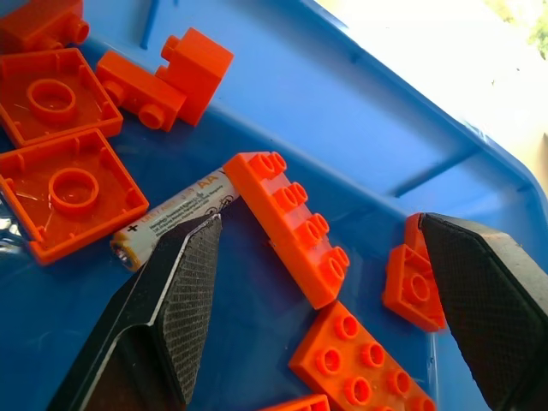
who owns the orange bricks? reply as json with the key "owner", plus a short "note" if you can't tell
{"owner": null, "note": "can't tell who owns them from a photo"}
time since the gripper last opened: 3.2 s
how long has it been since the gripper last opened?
it's been 3.2 s since the gripper last opened.
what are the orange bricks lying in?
they're lying in a blue plastic tray.
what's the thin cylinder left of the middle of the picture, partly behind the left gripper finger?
it's an aa battery.
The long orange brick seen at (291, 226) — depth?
127 mm
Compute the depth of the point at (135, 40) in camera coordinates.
132 mm
